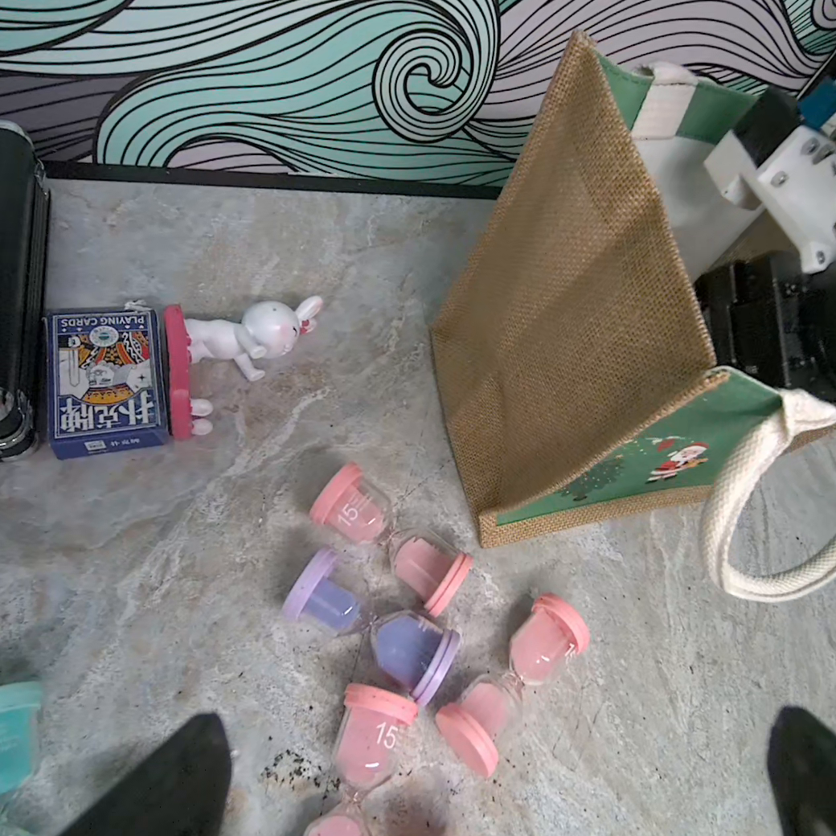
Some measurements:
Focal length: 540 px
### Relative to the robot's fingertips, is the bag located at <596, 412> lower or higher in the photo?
Higher.

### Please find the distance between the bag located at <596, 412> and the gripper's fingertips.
18.8 cm.

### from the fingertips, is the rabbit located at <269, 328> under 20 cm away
No.

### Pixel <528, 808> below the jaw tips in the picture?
Yes.

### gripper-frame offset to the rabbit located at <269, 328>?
Left 15.6 cm, down 2.7 cm, forward 29.7 cm.

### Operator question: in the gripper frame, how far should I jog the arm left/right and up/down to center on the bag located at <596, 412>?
Right 5.0 cm, down 3.0 cm.

